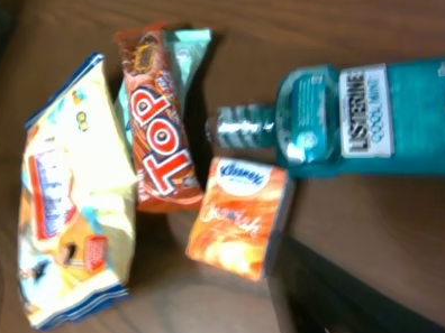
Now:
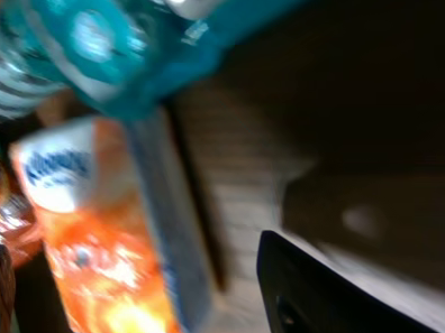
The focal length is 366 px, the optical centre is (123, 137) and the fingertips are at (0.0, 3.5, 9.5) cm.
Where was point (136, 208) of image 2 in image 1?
[274, 207]
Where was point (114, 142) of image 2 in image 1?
[280, 179]
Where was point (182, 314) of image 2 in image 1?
[265, 261]
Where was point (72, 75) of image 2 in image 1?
[283, 148]
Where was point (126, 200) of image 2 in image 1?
[273, 201]
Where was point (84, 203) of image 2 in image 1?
[248, 194]
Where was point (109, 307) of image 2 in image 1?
[231, 242]
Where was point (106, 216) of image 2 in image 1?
[257, 203]
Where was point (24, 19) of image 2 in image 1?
[274, 117]
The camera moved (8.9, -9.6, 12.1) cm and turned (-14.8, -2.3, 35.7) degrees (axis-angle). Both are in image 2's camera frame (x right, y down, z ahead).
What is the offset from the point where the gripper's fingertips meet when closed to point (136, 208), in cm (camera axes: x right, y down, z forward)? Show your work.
In image 1: (274, 207)
Lens distortion: small
Without the rotation = (274, 207) rotated by (14.8, 2.3, -35.7) degrees = (277, 9)
Disparity in y = 9 - 208 = -199 px
Pixels from centre = 9 - 137 = -128 px
Depth = (focal length · move down - pixels from centre · move ahead) / disparity = (366 · (-9.6) - (-128) · 12.1) / (-199) = (-3513.6 - (-1548.8)) / (-199) = -1964.8 / (-199) = 9.9 cm
Right of the camera = (x - centre x) · depth / focal length = (136 - 123) · 9.9 / 366 = 0.4 cm
Down from the camera = (y - centre y) · depth / focal length = (208 - 137) · 9.9 / 366 = 1.9 cm
Offset = (right, down, depth) - fingertips = (0.4, 1.9, 9.9) - (0.0, 3.5, 9.5) = (0.4, -1.6, 0.4) cm
Is that point where the fingertips would close? maybe
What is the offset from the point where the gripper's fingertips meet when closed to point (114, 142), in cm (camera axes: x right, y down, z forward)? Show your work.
In image 1: (280, 179)
Lens distortion: small
Without the rotation = (280, 179) rotated by (14.8, 2.3, -35.7) degrees = (268, -21)
Disparity in y = -21 - 142 = -163 px
Pixels from centre = -21 - 137 = -158 px
Depth = (focal length · move down - pixels from centre · move ahead) / disparity = (366 · (-9.6) - (-158) · 12.1) / (-163) = (-3513.6 - (-1911.8)) / (-163) = -1601.8 / (-163) = 9.8 cm
Right of the camera = (x - centre x) · depth / focal length = (114 - 123) · 9.8 / 366 = -0.2 cm
Down from the camera = (y - centre y) · depth / focal length = (142 - 137) · 9.8 / 366 = 0.1 cm
Offset = (right, down, depth) - fingertips = (-0.2, 0.1, 9.8) - (0.0, 3.5, 9.5) = (-0.2, -3.4, 0.3) cm
Is that point where the fingertips would close? no
